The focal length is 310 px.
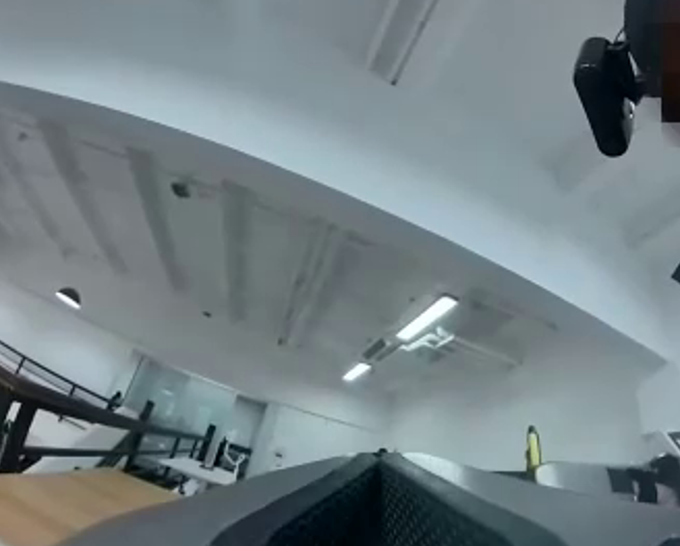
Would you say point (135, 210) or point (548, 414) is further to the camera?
point (135, 210)

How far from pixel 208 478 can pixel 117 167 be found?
13.402ft

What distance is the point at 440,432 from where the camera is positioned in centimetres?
451.7

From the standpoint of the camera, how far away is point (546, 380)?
3035 mm

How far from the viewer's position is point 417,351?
166.62 inches

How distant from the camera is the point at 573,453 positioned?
2260 millimetres

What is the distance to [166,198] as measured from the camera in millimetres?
4217

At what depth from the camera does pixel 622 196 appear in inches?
77.23

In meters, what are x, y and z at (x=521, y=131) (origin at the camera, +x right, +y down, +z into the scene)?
(1.360, -1.112, 2.083)

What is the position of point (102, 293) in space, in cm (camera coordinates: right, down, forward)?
(-544.4, 38.2, 635.4)

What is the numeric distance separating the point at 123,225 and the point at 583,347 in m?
6.97

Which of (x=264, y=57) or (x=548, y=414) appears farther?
(x=548, y=414)

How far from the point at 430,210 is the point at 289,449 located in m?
5.91

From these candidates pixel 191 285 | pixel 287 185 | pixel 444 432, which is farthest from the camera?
pixel 191 285

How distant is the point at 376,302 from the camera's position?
4.58 metres

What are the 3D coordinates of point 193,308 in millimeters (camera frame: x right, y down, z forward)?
(-3309, 757, 6787)

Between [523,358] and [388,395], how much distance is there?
380.0 centimetres

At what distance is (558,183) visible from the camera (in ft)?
7.04

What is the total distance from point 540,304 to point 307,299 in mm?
3656

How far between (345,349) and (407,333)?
8.769 feet

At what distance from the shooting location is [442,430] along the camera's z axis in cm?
451.3

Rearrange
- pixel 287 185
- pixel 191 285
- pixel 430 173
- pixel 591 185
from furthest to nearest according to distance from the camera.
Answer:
pixel 191 285
pixel 591 185
pixel 430 173
pixel 287 185

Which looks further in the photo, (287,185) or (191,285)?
(191,285)
